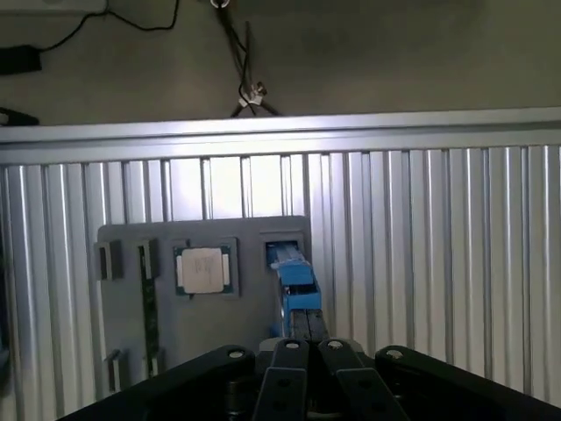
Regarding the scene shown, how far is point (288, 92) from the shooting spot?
113.4 centimetres

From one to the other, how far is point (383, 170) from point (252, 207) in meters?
0.134

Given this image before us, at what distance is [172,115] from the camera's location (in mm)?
1139

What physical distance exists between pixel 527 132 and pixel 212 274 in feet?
1.120

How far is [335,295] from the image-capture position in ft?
1.127

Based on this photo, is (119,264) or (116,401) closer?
(116,401)

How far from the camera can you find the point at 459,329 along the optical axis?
0.346 metres

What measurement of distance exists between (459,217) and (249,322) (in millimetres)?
234

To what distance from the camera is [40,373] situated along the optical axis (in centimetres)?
34.2

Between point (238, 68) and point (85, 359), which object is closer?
point (85, 359)

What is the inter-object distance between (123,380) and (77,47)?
1193 mm

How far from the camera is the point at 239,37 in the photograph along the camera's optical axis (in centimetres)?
113.2

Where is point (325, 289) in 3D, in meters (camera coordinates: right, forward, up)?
(0.045, 0.343, -0.075)

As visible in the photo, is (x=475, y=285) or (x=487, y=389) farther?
(x=475, y=285)

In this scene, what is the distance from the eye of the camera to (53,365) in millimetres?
342

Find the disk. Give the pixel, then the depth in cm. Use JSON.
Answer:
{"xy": [296, 281], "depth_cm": 17.8}

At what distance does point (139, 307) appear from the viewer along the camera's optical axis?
0.316m

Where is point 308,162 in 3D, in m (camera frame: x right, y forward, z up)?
(0.028, 0.341, 0.051)
